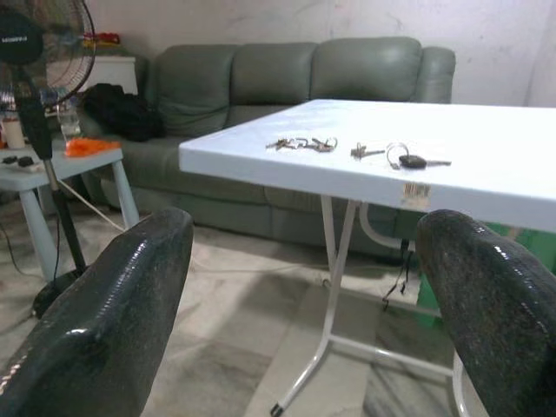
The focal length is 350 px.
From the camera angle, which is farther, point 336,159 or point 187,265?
point 336,159

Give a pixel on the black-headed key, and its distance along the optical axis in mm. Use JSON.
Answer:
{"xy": [410, 160], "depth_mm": 497}

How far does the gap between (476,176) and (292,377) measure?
2.627 ft

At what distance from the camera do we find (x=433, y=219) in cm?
9.5

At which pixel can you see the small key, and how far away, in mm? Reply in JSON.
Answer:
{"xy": [362, 153], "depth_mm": 554}

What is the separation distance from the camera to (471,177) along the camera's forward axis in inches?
17.97

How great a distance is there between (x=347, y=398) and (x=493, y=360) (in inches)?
40.22

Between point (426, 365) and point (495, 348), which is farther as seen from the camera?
point (426, 365)

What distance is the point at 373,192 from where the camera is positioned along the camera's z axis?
47.4cm

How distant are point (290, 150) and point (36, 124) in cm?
99.2

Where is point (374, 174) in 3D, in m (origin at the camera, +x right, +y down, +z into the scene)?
(0.127, -0.037, 0.468)

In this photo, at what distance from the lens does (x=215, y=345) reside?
3.708 ft

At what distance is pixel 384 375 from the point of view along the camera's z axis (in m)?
1.014

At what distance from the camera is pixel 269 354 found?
1.093 m

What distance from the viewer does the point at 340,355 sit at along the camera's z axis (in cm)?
108.0

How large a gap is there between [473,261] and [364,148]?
0.513 m

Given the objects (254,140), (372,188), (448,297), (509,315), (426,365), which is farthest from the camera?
(426,365)

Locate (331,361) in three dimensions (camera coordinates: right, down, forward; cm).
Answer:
(16.0, 48.1, 106.0)

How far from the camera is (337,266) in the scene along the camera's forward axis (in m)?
0.959
